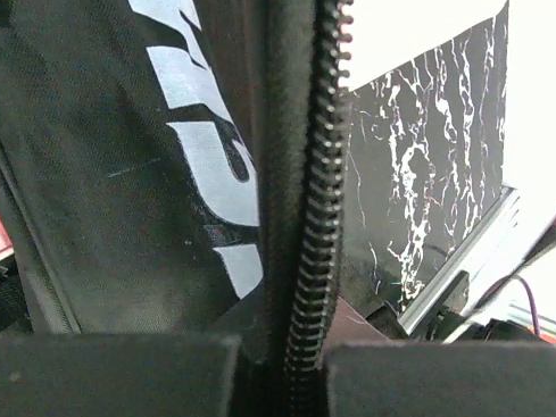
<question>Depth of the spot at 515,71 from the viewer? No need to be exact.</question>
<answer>About 61 cm</answer>
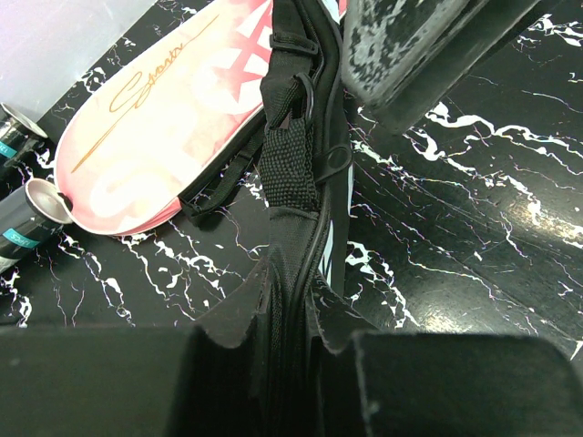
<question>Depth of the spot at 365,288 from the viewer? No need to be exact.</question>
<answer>About 32 cm</answer>
